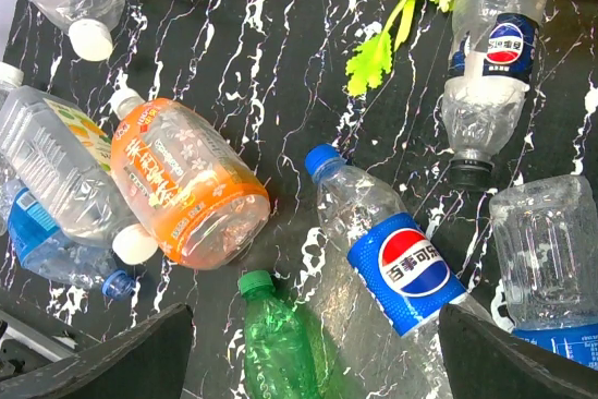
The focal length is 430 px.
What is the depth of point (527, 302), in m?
0.278
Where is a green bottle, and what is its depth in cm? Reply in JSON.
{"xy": [284, 372], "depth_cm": 34.2}
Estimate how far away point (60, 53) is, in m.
0.540
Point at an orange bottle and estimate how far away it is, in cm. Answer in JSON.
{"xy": [186, 186], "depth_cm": 35.9}
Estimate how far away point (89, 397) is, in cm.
8.3
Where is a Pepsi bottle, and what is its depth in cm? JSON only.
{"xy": [399, 257], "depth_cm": 30.9}
